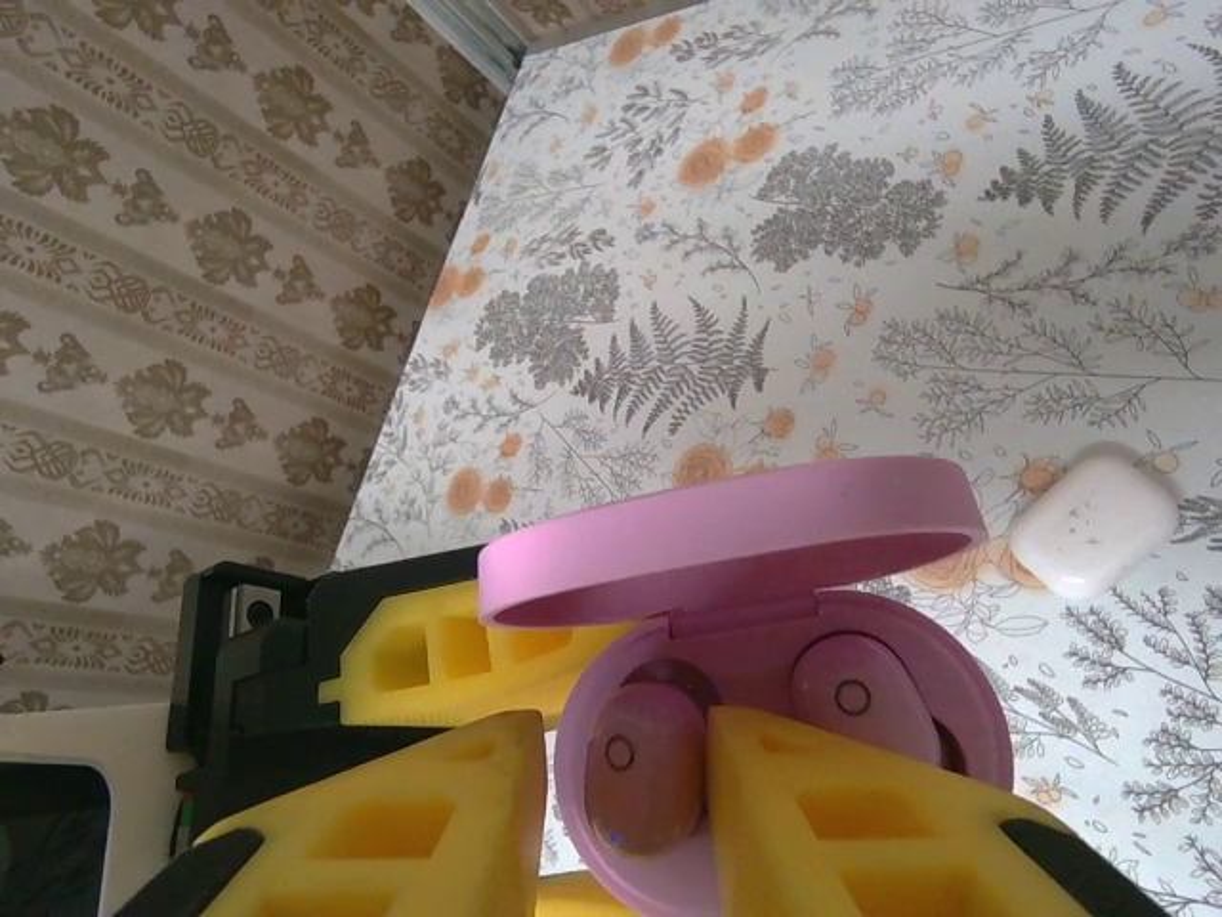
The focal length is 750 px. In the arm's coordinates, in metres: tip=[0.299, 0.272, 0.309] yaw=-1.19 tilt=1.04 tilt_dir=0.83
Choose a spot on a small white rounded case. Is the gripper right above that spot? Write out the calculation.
Small white rounded case: pixel (1093, 520)
Spot straight below the gripper: (626, 742)
Gap right in the picture ≈ 0.043 m
Gap up in the picture ≈ 0.098 m
Picture right, in the arm's axes = (cos(yaw), sin(yaw)) = (cos(-1.19), sin(-1.19)) = (0.372, -0.928)
Picture up, in the arm's axes = (-sin(yaw), cos(yaw)) = (0.928, 0.372)
Move = gap right * picture right + gap up * picture up = 0.043 * (0.372, -0.928) + 0.098 * (0.928, 0.372) = (0.107, -0.003) m
Target = tip + move = (0.299, 0.272) + (0.107, -0.003) = (0.406, 0.269) m
Length of the move = sqrt(0.107^2 + (-0.003)^2) = 0.107 m
Lined up (within 0.02 m)? 0.107 >= 0.02, so no
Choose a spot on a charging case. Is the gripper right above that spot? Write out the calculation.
Charging case: pixel (745, 539)
Spot straight below the gripper: (626, 742)
Gap right in the picture ≈ 0.027 m
Gap up in the picture ≈ 0.015 m
Picture right, in the arm's axes = (cos(yaw), sin(yaw)) = (cos(-1.19), sin(-1.19)) = (0.372, -0.928)
Picture up, in the arm's axes = (-sin(yaw), cos(yaw)) = (0.928, 0.372)
Move = gap right * picture right + gap up * picture up = 0.027 * (0.372, -0.928) + 0.015 * (0.928, 0.372) = (0.024, -0.019) m
Target = tip + move = (0.299, 0.272) + (0.024, -0.019) = (0.323, 0.253) m
Length of the move = sqrt(0.024^2 + (-0.019)^2) = 0.031 m
Lined up (within 0.02 m)? 0.031 >= 0.02, so no
